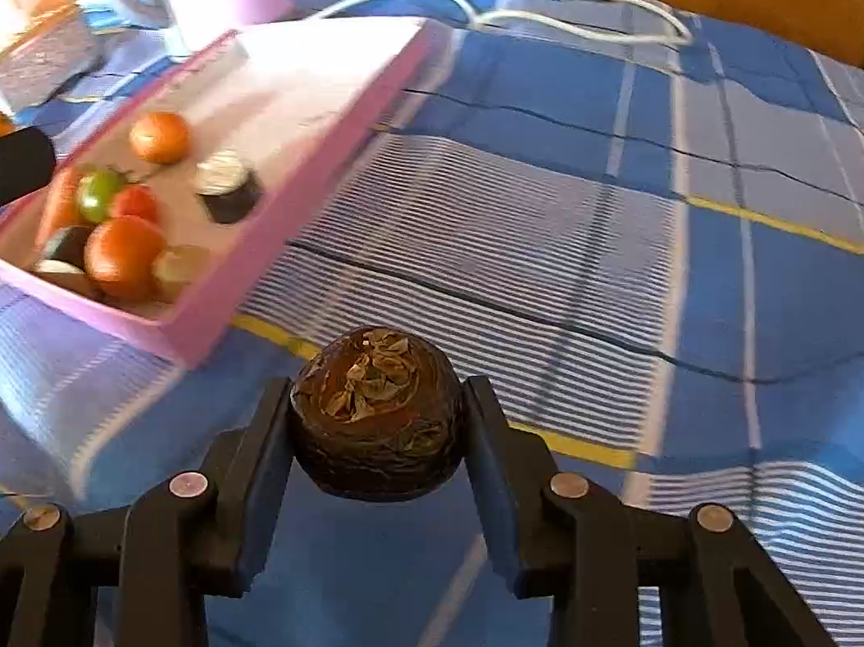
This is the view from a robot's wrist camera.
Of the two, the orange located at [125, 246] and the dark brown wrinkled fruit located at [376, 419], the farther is the orange.
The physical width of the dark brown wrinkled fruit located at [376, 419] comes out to four centimetres.
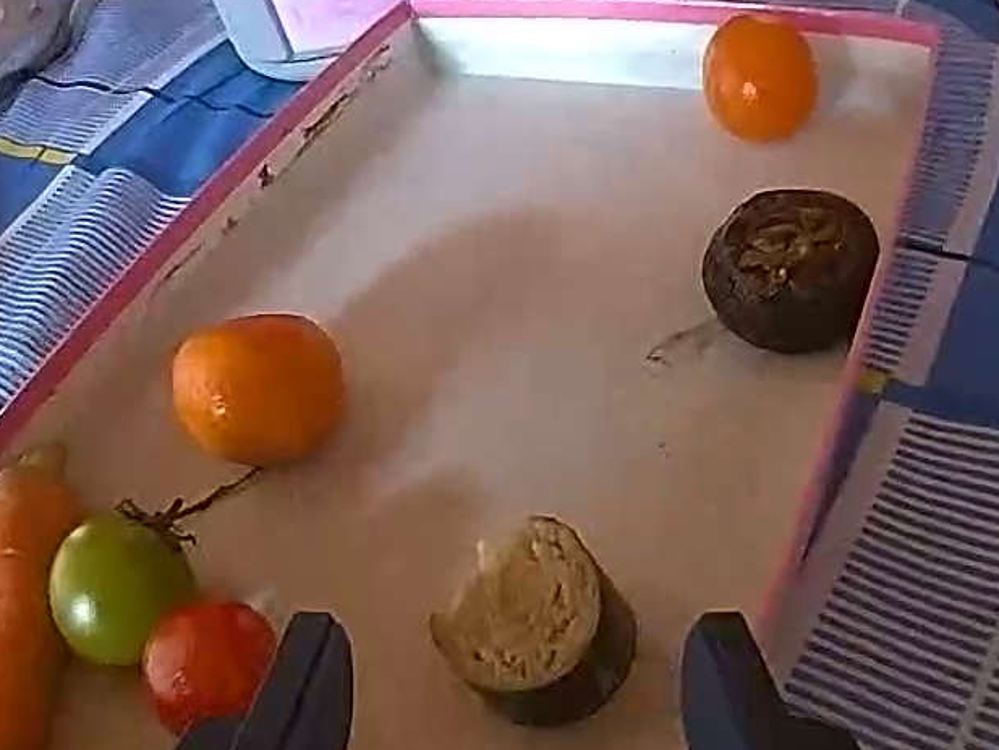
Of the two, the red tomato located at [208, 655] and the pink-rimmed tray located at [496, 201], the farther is the pink-rimmed tray.
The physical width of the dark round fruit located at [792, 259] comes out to four centimetres.
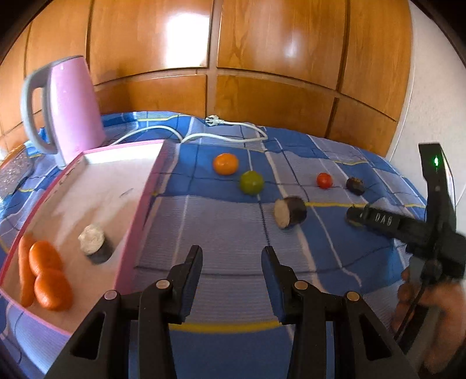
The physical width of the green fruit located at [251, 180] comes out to three centimetres.
